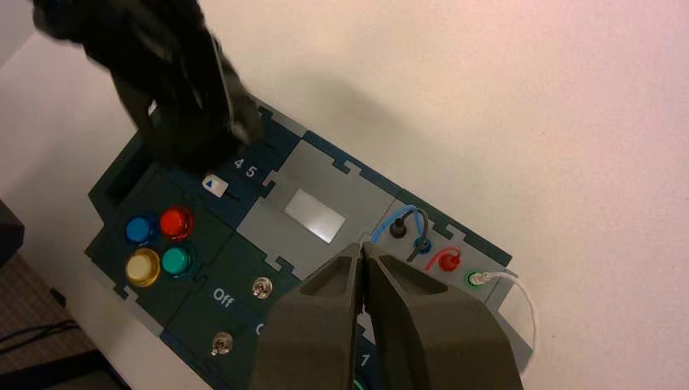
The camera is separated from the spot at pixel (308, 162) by 11.8 in.
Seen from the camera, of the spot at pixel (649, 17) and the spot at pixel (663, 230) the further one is the spot at pixel (649, 17).
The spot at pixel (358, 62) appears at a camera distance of 16.3 in.
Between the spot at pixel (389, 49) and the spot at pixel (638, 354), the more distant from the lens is the spot at pixel (389, 49).
